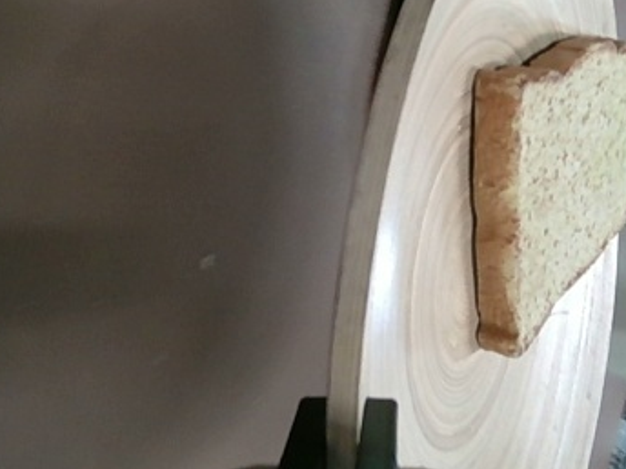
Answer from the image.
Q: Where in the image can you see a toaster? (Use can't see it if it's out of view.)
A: can't see it
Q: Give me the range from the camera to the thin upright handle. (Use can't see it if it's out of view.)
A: can't see it
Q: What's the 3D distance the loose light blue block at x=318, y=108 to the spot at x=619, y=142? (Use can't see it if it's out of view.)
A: can't see it
